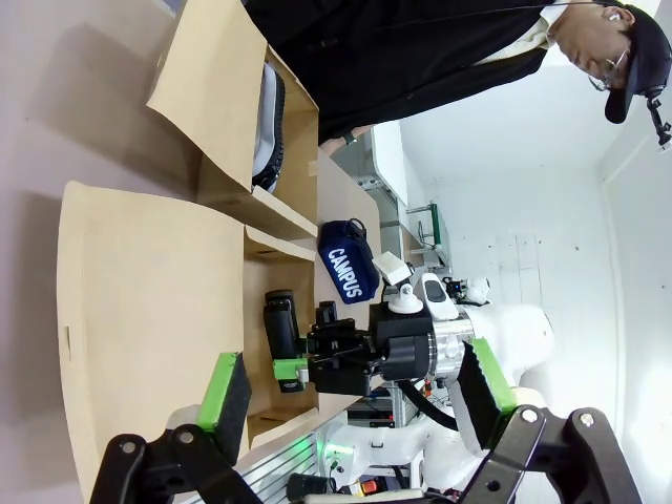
- the black stapler located at [280, 320] observed depth: 427 mm
- the spot at pixel [592, 176] → the black stapler located at [280, 320] length: 3933 mm
- Distance (the spot at pixel [540, 167], the spot at pixel [453, 210]): 1031 mm
- the spot at pixel [592, 176] depth: 3181 mm
- the spot at pixel [453, 210] z distance from camera: 3651 mm
- depth reading for the spot at pixel [373, 15]: 602 mm
- farther target (the spot at pixel [433, 42], the spot at pixel [540, 167]): The spot at pixel [540, 167]
- depth of the spot at pixel [620, 86]: 534 mm
